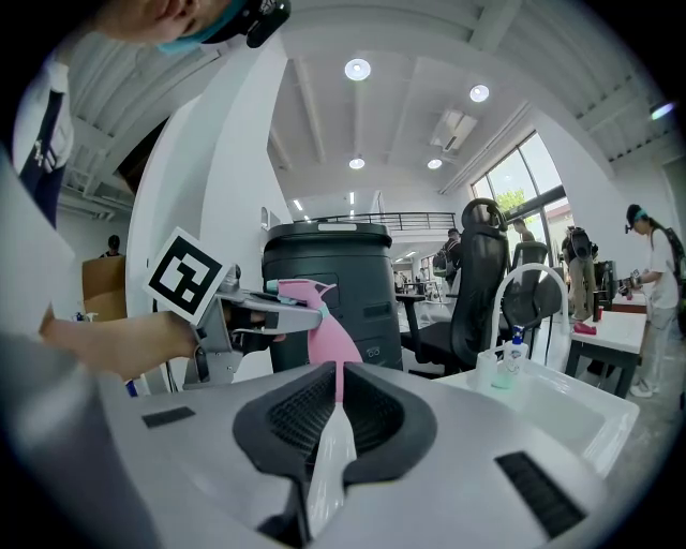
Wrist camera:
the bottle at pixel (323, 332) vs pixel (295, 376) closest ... pixel (295, 376)
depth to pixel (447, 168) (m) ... 4.63
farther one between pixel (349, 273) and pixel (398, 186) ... pixel (398, 186)
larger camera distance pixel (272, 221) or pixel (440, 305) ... pixel (272, 221)
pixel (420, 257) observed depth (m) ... 5.89
